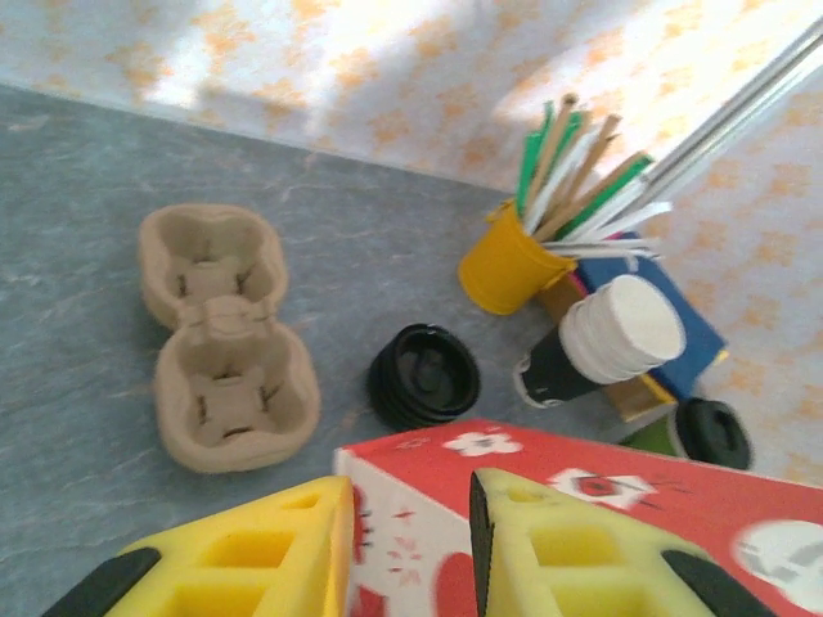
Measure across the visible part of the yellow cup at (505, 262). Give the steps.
Physical size ≈ 8.8 cm
Endpoints: (481, 238), (536, 292)
Size in the image = √((536 - 481)² + (292 - 238)²) = 77 px
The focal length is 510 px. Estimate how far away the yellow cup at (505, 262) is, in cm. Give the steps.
Distance = focal length × physical size / size in the image = 510 × 8.8 / 77 = 58.3 cm
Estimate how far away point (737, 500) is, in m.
0.201
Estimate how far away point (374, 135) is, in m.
0.660
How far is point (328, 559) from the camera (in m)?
0.071
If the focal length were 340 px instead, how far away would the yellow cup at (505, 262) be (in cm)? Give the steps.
Distance = focal length × physical size / size in the image = 340 × 8.8 / 77 = 38.9 cm
